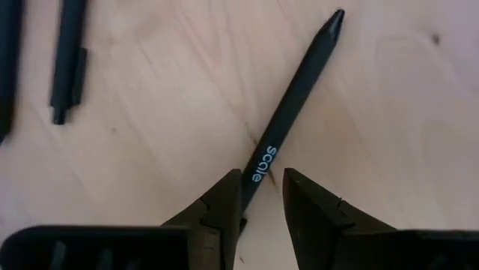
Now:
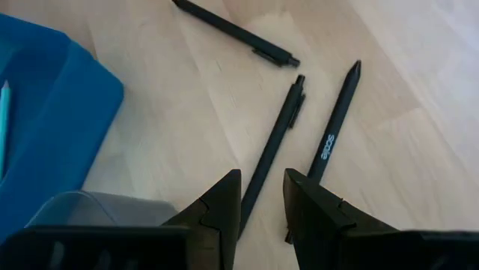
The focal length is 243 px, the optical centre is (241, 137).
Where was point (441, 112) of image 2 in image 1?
out of view
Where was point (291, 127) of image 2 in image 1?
out of view
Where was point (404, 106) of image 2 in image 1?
out of view
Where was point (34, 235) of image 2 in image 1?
on the gripper
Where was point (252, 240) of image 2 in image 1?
[34, 135]
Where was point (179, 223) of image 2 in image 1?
on the gripper
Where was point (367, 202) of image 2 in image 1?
[149, 61]
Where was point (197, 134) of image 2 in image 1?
out of view
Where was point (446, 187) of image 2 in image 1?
[240, 20]
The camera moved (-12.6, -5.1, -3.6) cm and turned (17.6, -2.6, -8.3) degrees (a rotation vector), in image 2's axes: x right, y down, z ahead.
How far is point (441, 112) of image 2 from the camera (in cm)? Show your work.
In image 1: out of view, so can't triangulate
Depth: about 17.0 cm
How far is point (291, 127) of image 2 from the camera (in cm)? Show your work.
In image 1: out of view, so can't triangulate
Depth: about 18.9 cm
